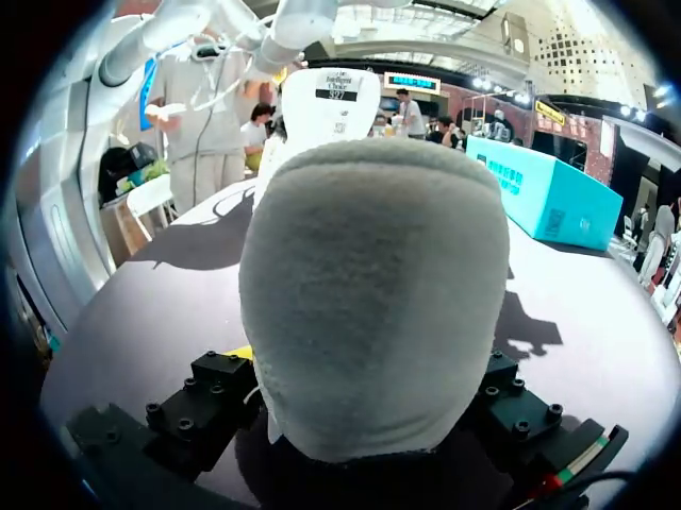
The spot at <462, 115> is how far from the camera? 449.4 cm from the camera.
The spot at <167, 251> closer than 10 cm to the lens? No
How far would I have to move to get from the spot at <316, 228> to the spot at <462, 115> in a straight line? Estimated: 651.9 cm.
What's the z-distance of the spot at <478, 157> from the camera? Looks like 46.3 cm.
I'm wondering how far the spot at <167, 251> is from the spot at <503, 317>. approx 40.4 cm
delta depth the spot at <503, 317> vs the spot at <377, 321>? Close to 11.3 cm.
